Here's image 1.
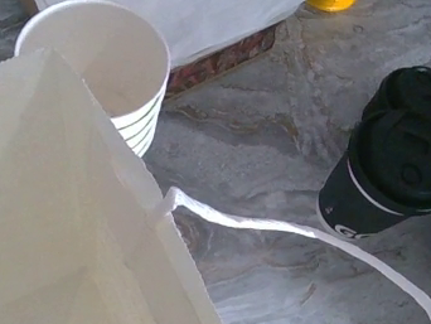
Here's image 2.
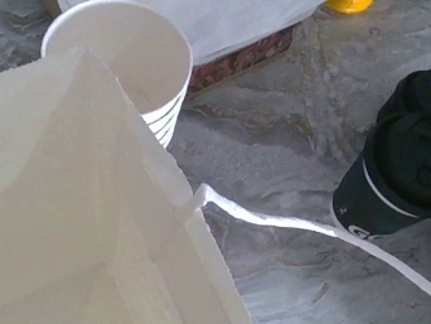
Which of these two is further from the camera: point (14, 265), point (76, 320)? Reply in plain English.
The more distant is point (76, 320).
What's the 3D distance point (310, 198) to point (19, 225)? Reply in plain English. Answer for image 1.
About 29.2 cm.
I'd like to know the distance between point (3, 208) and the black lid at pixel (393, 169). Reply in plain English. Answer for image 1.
Somewhere around 26.7 cm.
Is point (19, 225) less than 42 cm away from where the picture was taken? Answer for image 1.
Yes
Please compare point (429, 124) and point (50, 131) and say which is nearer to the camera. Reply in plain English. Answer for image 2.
Looks like point (50, 131).
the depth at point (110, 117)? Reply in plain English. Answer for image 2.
It's 19.1 cm away.
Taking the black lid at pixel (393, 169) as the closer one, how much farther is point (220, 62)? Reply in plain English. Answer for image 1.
13.2 cm.
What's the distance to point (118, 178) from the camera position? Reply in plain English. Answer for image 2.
Depth: 22.0 cm.
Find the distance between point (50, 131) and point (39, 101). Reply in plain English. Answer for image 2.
They're about 2.1 cm apart.
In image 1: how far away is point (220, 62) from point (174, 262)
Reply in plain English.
It's about 36.9 cm.
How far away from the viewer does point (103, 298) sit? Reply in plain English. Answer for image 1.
Maybe 39.4 cm.
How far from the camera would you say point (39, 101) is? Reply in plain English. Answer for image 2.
Its depth is about 18.7 cm.
